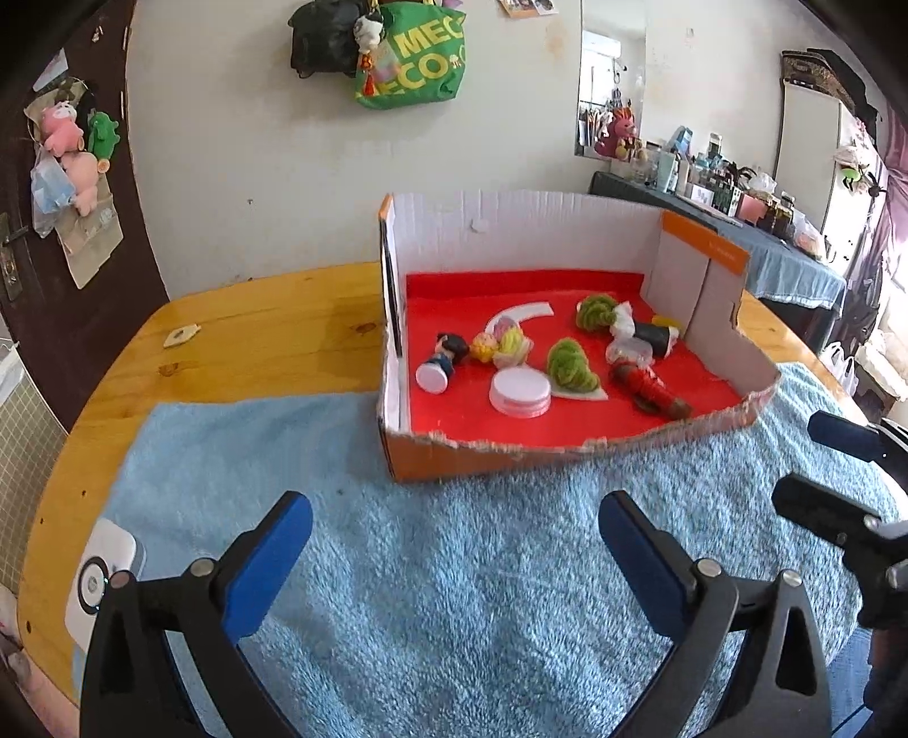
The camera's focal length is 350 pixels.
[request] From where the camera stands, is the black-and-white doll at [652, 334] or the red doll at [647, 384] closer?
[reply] The red doll.
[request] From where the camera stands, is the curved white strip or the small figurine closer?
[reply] The small figurine.
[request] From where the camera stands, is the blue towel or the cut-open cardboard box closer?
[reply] The blue towel.
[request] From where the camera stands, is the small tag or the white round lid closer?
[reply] The white round lid.
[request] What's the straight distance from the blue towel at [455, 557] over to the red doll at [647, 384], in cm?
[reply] 17 centimetres.
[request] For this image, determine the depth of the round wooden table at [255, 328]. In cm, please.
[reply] 32 centimetres.
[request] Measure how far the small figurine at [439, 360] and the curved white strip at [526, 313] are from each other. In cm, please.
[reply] 13 centimetres.
